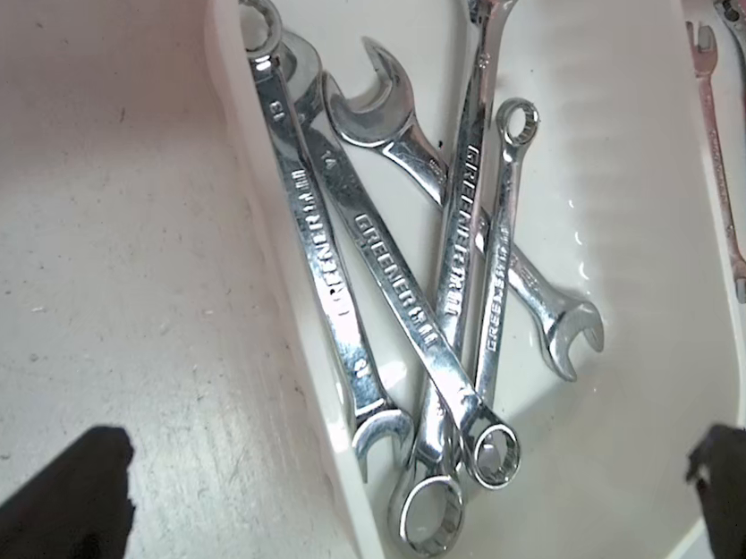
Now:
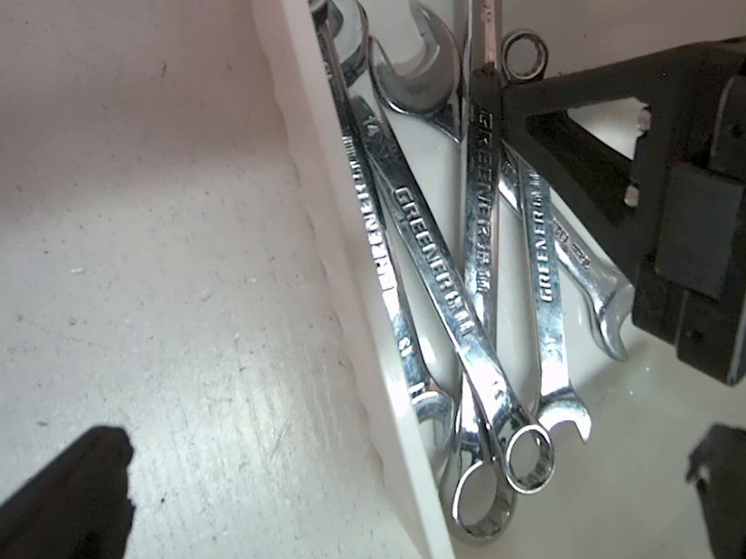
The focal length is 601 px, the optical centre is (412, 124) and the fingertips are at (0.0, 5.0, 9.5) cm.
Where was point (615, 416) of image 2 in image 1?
[563, 434]
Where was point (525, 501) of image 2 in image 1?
[476, 514]
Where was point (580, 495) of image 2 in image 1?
[523, 513]
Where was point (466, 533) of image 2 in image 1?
[412, 551]
